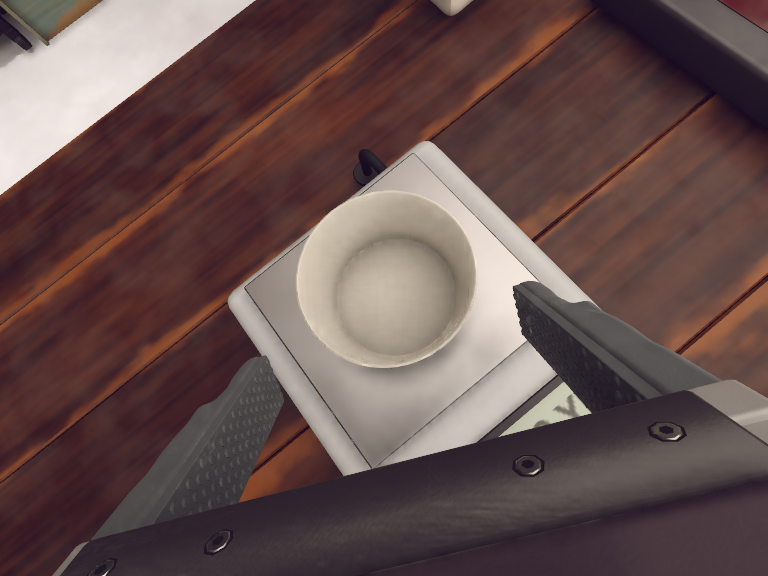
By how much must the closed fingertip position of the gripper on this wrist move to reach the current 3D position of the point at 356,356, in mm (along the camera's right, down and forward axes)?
(-19, 11, 34)

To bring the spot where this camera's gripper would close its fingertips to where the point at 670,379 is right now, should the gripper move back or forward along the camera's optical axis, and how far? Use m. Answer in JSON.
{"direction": "back", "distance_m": 0.096}

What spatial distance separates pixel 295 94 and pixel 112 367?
1.046ft

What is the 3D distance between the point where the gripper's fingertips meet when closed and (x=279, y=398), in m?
0.056

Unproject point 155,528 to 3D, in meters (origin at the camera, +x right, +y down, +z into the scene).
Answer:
(-0.041, 0.043, 0.074)

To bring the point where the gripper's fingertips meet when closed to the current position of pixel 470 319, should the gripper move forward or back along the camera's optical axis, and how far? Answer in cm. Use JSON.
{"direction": "forward", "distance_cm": 7.0}

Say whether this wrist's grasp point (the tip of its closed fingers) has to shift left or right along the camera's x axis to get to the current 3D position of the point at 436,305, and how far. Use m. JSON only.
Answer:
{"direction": "right", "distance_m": 0.028}

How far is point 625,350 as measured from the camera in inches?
4.08

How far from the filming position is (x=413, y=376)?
0.823ft

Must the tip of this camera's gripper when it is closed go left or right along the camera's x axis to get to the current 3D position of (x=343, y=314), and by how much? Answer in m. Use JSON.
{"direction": "left", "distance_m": 0.030}

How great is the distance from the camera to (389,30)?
0.428 m

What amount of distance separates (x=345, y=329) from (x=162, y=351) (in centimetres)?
21.6

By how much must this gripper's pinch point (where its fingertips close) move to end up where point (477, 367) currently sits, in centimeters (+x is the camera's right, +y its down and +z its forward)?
(5.1, 2.2, 6.3)

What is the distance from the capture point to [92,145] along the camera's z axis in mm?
448

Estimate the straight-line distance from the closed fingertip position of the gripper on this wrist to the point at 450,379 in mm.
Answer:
78

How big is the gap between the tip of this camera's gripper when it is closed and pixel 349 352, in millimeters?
44

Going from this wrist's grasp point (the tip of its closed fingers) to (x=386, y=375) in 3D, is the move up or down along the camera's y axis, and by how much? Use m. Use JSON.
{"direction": "down", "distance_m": 0.028}

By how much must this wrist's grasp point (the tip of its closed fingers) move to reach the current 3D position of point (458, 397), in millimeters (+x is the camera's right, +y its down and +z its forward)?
(39, 39, 61)

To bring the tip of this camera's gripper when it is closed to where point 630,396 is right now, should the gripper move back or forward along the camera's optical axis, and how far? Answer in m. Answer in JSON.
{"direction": "back", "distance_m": 0.091}

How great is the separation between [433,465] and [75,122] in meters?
2.118
